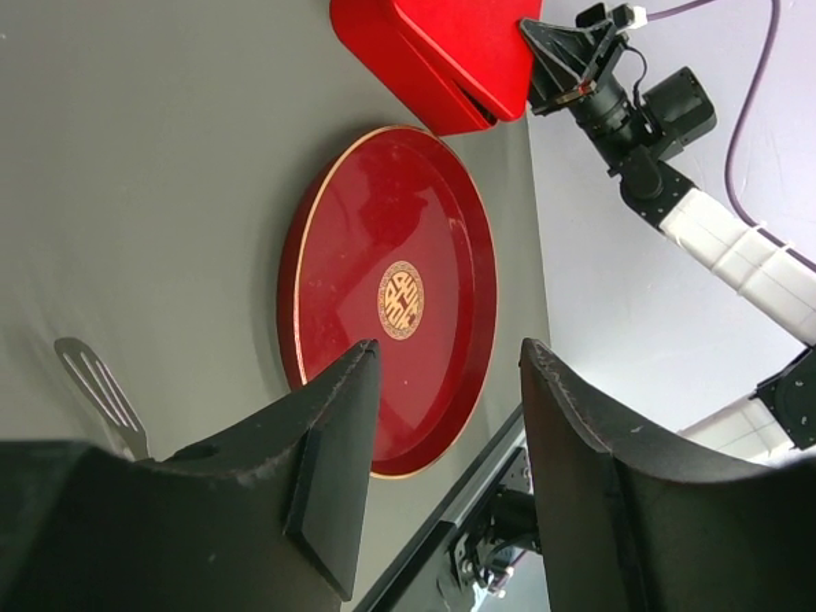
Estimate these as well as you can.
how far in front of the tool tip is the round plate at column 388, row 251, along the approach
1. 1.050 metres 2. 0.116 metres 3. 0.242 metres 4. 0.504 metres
3.
